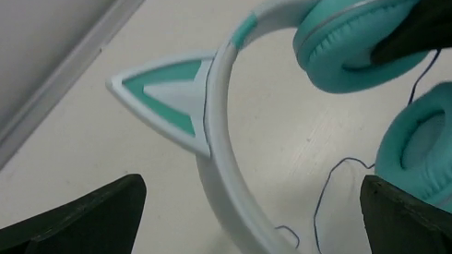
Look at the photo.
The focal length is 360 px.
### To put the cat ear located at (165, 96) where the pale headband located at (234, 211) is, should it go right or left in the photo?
Right

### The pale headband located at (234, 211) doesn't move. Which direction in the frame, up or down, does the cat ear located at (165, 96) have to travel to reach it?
Down

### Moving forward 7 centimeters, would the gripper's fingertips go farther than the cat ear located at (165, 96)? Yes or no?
Yes

